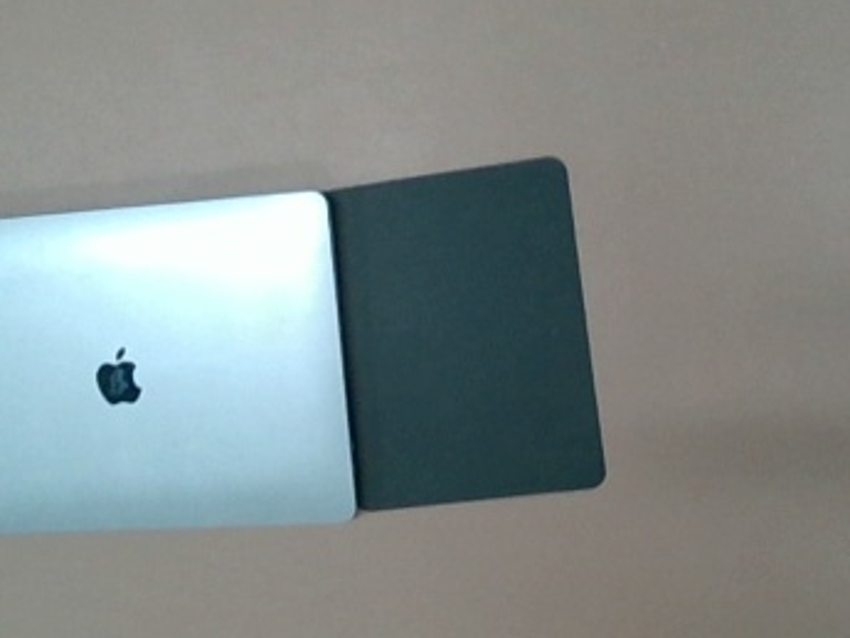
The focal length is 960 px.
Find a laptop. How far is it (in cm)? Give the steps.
Position in the image: (119, 365)
Edges: (108, 211), (136, 528)
Apparent span = √((136 − 108)² + (528 − 211)²) = 318 px
Real span ≈ 20.9 cm
Distance = focal length × real span / apparent span = 960 × 20.9 / 318 = 63.1 cm
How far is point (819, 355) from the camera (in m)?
0.578
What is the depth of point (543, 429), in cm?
60.1
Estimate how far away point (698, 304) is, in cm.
58.3
